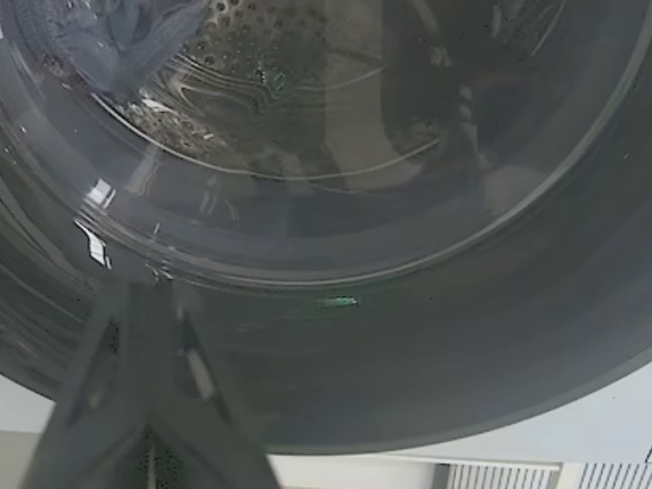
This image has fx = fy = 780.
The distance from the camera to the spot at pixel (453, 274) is 15.1 in.
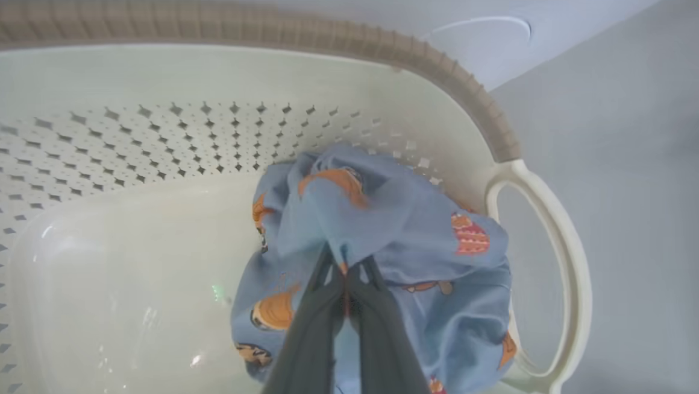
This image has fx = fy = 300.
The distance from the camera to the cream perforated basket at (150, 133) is 5.1 in.
